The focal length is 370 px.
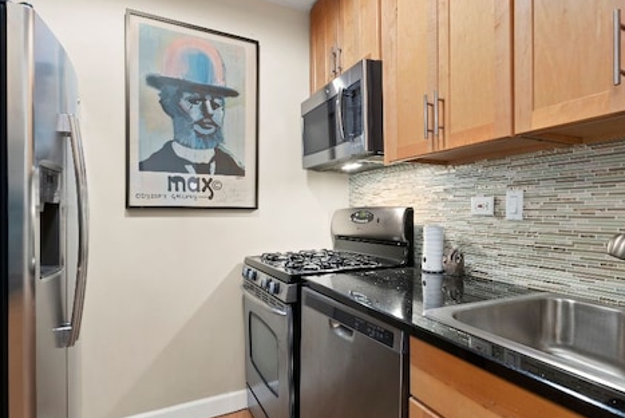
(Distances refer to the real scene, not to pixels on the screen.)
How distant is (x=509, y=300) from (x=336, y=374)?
0.64 m

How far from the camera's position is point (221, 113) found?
2.28 meters

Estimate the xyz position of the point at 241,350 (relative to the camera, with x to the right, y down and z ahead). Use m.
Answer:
(-0.43, 0.87, 2.36)

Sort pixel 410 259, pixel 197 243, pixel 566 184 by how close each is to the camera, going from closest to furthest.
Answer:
pixel 566 184 → pixel 410 259 → pixel 197 243

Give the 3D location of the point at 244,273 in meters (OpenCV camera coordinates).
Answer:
(-0.38, 0.37, 2.19)

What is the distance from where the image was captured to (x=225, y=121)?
2.29 m

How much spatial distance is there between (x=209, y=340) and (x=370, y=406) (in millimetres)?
1392

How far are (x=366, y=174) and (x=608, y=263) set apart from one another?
150 cm

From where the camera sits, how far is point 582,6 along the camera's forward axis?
86 centimetres

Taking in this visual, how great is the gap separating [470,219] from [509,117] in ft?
2.20

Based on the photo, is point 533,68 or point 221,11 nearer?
point 533,68

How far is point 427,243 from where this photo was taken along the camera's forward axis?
5.44 feet

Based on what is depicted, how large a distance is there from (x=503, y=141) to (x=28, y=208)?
4.77 ft

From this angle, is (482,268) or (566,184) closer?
(566,184)

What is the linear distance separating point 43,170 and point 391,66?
52.8 inches

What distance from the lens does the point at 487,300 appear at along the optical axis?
3.90 feet

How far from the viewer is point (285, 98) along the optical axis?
2465 mm

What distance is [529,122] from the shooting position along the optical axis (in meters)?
1.00

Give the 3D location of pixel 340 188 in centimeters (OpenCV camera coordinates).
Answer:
(21, -15, 261)

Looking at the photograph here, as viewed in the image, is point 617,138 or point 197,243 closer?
point 617,138

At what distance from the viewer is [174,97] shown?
218 cm

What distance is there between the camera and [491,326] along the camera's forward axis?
3.77 feet

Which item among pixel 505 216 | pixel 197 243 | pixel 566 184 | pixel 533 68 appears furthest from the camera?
pixel 197 243
